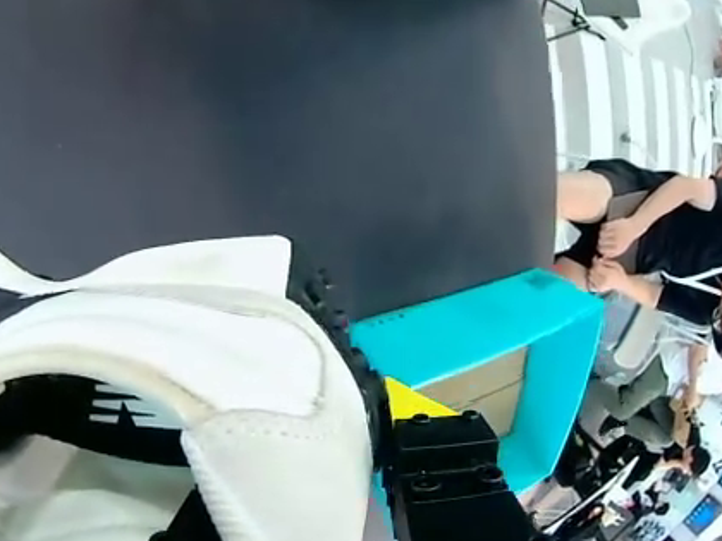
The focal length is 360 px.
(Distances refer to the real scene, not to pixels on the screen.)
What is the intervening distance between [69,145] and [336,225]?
1.004ft

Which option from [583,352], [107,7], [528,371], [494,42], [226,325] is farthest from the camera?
[528,371]

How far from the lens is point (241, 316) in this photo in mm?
79

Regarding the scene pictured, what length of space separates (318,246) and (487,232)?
0.221 metres

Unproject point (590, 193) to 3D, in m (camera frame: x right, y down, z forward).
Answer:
(0.586, -0.187, 0.774)

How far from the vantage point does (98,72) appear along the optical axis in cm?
24.9

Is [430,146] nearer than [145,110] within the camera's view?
No

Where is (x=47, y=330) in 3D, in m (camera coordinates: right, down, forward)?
(-0.075, 0.016, 0.062)

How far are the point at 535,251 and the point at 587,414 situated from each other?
2.257 meters

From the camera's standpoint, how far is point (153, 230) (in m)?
0.325

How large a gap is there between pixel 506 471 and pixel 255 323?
662mm

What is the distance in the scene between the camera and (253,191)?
34.6 cm

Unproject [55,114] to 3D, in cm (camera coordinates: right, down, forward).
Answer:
(-31.4, -15.4, 24.6)

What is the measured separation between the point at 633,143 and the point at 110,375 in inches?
92.81

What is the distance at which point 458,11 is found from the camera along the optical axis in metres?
0.338

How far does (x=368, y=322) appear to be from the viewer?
430 mm

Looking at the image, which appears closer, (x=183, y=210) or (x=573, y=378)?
(x=183, y=210)

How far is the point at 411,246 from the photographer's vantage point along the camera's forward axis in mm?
423

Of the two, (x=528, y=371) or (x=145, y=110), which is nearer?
(x=145, y=110)

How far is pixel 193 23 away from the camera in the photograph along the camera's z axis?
265 millimetres

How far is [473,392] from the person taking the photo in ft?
1.794

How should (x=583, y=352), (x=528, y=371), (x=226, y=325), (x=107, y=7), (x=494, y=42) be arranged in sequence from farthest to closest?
1. (x=528, y=371)
2. (x=583, y=352)
3. (x=494, y=42)
4. (x=107, y=7)
5. (x=226, y=325)

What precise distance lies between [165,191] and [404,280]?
0.288 m
